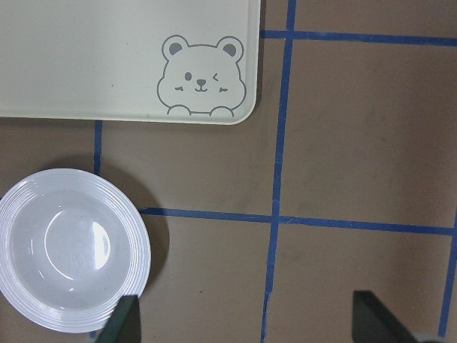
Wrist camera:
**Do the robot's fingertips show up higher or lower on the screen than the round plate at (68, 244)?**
Lower.

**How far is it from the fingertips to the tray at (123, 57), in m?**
Around 0.38m.

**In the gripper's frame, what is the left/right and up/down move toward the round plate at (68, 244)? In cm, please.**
Left: 22cm, down: 7cm.

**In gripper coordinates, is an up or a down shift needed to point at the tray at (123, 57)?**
Up.

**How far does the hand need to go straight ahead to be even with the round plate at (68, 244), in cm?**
Around 31cm.

